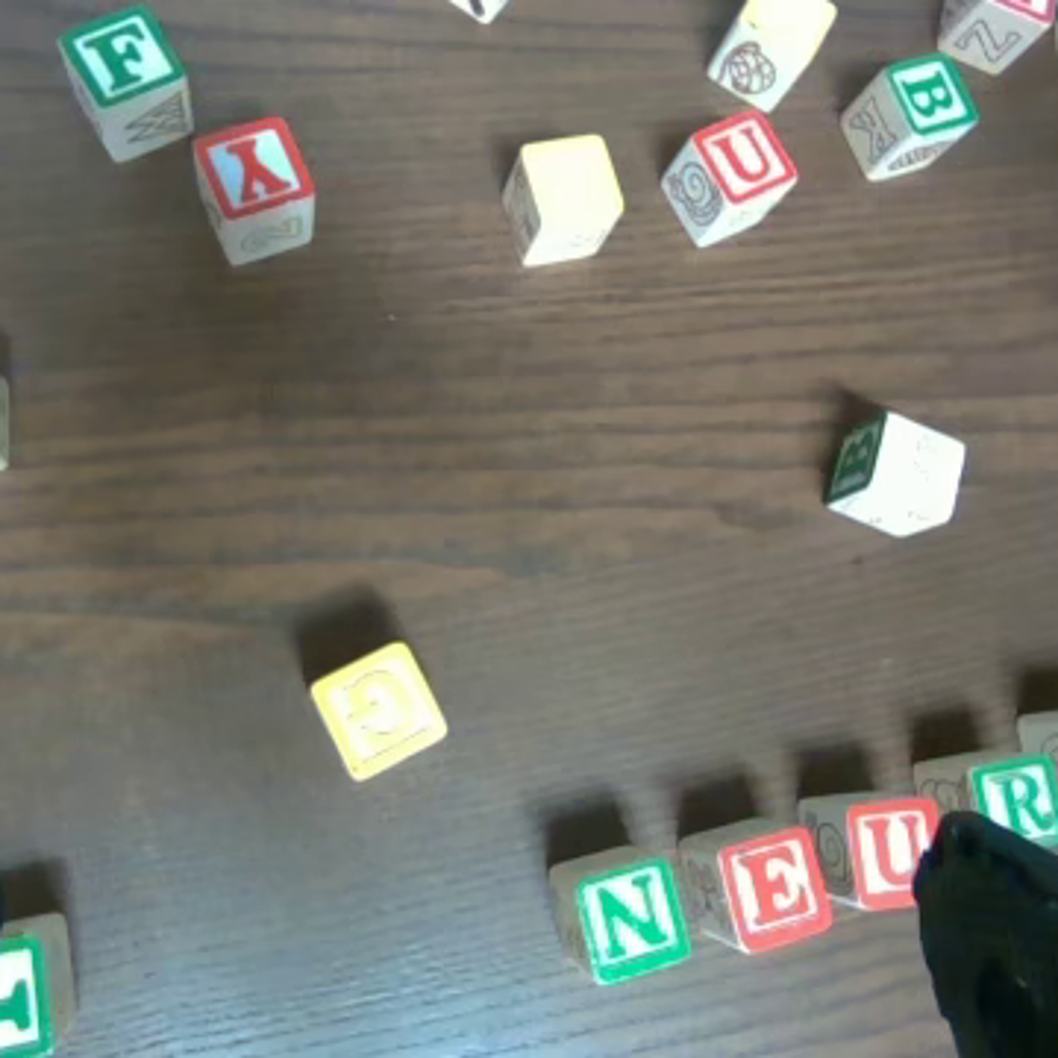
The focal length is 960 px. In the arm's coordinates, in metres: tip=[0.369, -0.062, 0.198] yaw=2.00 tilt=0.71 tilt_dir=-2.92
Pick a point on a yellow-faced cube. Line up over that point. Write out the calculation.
Yellow-faced cube: at (380, 715)
Going straight down, the gripper lands at: (325, 796)
Error right in the picture: about 0.013 m
Error up in the picture: about 0.023 m
Picture right, in the arm's axes = (cos(yaw), sin(yaw)) = (cos(2.00), sin(2.00)) = (-0.416, 0.909)
Picture up, in the arm's axes = (-sin(yaw), cos(yaw)) = (-0.909, -0.416)
Move = error right * picture right + error up * picture up = 0.013 * (-0.416, 0.909) + 0.023 * (-0.909, -0.416) = (-0.026, 0.002) m
Goal = tip + move = (0.369, -0.062) + (-0.026, 0.002) = (0.343, -0.060) m
Distance to move = sqrt((-0.026)^2 + 0.002^2) = 0.026 m
Lined up to begin with (within 0.02 m)? 0.026 >= 0.02, so no
